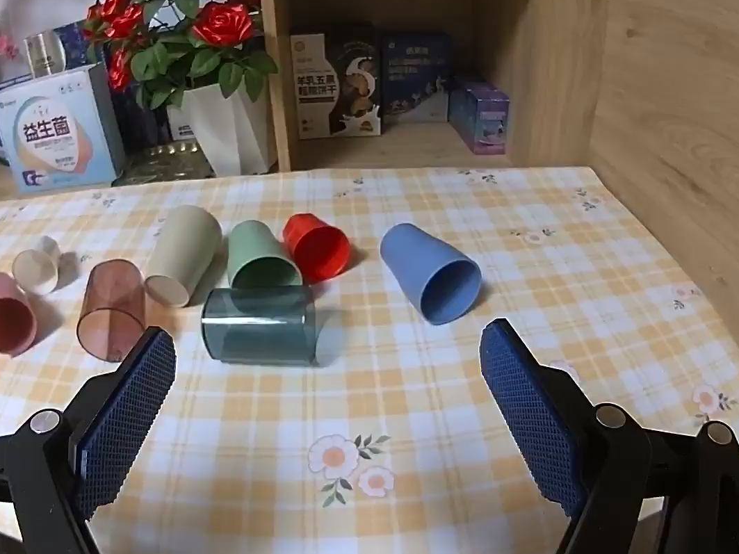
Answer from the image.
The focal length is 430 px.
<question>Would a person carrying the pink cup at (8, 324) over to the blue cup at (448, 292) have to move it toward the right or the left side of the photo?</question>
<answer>right</answer>
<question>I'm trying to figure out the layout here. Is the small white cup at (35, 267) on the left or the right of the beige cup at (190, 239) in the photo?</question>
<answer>left</answer>
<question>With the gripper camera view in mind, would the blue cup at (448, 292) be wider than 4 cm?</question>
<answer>yes</answer>
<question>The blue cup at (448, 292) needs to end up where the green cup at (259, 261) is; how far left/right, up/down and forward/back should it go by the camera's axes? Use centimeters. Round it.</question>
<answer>20 cm to the left / 3 cm up / 1 cm forward</answer>
